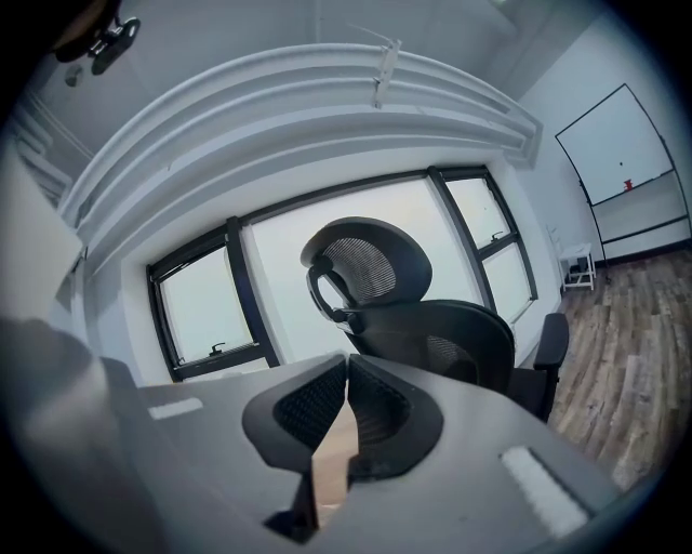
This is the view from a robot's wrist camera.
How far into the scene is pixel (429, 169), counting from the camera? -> 118.2 centimeters
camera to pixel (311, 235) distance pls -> 108.2 centimeters
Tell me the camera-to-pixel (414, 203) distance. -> 119.8 centimeters
